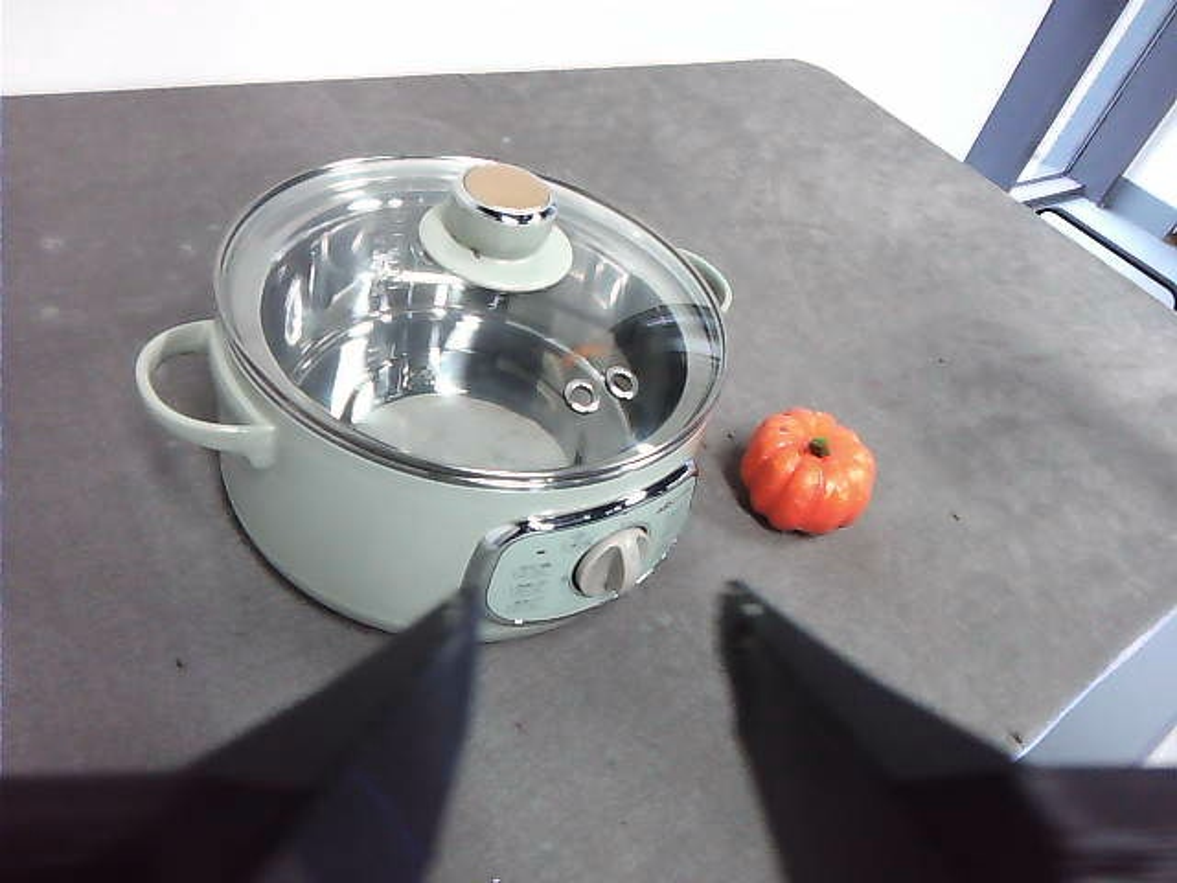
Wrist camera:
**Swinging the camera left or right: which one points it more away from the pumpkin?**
left

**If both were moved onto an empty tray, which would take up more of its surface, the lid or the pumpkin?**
the lid

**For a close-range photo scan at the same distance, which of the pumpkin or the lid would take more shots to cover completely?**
the lid

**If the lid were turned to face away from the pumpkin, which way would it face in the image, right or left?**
left

